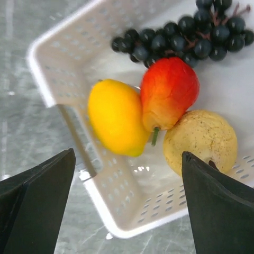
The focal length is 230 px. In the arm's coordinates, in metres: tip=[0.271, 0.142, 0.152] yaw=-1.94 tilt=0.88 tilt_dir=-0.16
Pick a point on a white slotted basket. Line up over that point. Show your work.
White slotted basket: at (45, 71)
Where the gripper would land: (159, 139)
Offset right in the picture ≈ -0.102 m
Offset up in the picture ≈ 0.073 m
Picture right, in the arm's axes = (cos(yaw), sin(yaw)) = (cos(-1.94), sin(-1.94)) = (-0.361, -0.933)
Picture up, in the arm's axes = (-sin(yaw), cos(yaw)) = (0.933, -0.361)
Move = offset right * picture right + offset up * picture up = -0.102 * (-0.361, -0.933) + 0.073 * (0.933, -0.361) = (0.105, 0.069) m
Goal = tip + move = (0.271, 0.142) + (0.105, 0.069) = (0.376, 0.211) m
Distance to move = sqrt(0.105^2 + 0.069^2) = 0.126 m
Lined up already (within 0.02 m)? 0.126 >= 0.02, so no
